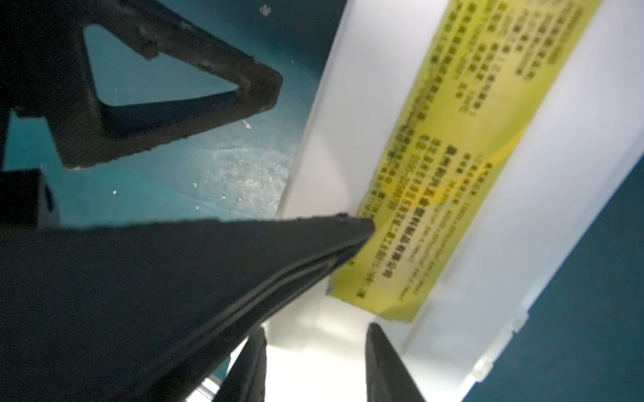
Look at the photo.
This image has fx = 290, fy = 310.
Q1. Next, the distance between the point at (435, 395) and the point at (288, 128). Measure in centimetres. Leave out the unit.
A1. 14.2

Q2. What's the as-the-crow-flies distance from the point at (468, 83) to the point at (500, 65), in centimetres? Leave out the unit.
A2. 0.8

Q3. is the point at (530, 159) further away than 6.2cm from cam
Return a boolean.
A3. true

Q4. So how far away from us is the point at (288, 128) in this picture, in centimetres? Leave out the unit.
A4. 17.8

